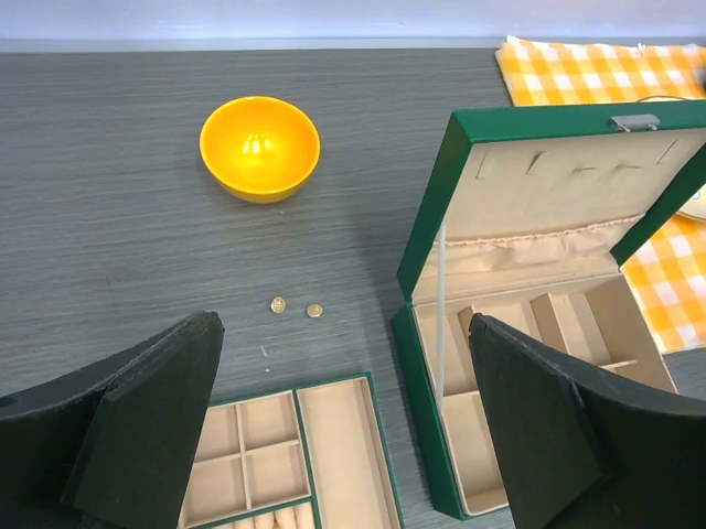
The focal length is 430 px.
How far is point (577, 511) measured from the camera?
0.081m

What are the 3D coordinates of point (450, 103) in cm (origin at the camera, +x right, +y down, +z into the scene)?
(12.2, -20.8, 54.7)

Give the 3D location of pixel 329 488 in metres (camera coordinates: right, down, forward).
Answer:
(-0.020, 0.183, 0.355)

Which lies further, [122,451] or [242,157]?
[242,157]

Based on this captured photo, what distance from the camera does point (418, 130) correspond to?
0.521m

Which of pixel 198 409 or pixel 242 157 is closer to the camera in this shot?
pixel 198 409

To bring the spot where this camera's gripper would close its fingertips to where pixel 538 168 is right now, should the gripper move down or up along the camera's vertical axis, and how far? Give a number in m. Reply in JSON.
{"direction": "up", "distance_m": 0.087}

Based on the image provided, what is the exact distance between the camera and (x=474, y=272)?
0.392m

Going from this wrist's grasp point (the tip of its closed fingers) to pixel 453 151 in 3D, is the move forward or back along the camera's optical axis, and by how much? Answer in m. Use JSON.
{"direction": "forward", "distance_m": 0.110}

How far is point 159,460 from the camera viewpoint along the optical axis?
0.101 metres

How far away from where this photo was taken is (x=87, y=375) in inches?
3.50

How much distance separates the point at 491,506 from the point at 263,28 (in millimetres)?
565

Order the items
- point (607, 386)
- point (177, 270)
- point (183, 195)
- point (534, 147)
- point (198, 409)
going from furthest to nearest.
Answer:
point (183, 195), point (177, 270), point (534, 147), point (198, 409), point (607, 386)

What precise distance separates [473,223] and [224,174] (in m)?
0.238

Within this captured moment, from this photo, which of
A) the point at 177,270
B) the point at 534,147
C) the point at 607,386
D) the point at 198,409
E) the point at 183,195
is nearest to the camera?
the point at 607,386

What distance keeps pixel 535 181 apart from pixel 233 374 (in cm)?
29.2

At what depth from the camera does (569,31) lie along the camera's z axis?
649mm

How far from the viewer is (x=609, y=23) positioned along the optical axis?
2.152 feet

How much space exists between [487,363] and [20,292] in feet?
1.351

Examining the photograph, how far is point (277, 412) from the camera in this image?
0.370 meters

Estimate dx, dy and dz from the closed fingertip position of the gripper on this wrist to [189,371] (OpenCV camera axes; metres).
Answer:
(-0.042, 0.011, -0.030)

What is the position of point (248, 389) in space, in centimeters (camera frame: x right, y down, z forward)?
(-9.2, 10.7, 37.8)

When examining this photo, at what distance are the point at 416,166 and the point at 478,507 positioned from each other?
346 mm

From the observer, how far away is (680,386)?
0.454 m

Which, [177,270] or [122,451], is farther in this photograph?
[177,270]

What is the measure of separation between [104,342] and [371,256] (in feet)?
0.843

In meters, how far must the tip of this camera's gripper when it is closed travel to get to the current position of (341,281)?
0.282
